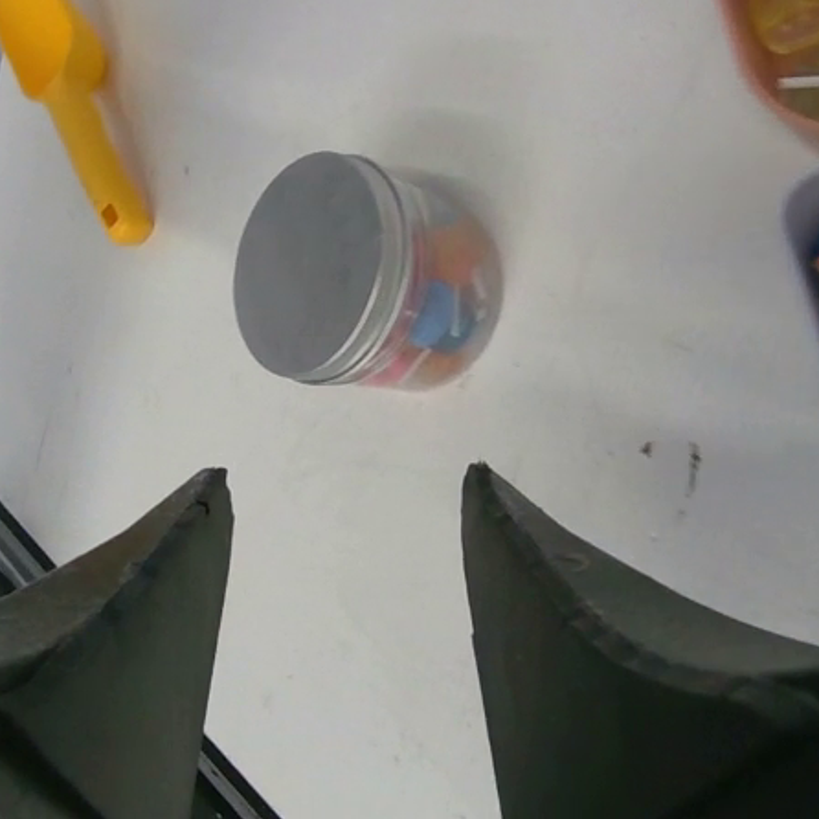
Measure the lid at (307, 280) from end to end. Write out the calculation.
Real size: about 8.1 cm
Edge pixels: (295, 378), (324, 154)
Size in the image = sqrt((324 - 295)^2 + (378 - 154)^2) = 226 px
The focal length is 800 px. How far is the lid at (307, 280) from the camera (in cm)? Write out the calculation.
Distance = focal length * real size / size in the image = 800 * 8.1 / 226 = 28.7 cm
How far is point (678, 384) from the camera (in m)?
0.263
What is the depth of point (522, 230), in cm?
30.7
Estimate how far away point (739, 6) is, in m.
0.223
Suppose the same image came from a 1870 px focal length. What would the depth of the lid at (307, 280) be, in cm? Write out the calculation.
Distance = focal length * real size / size in the image = 1870 * 8.1 / 226 = 67.0 cm
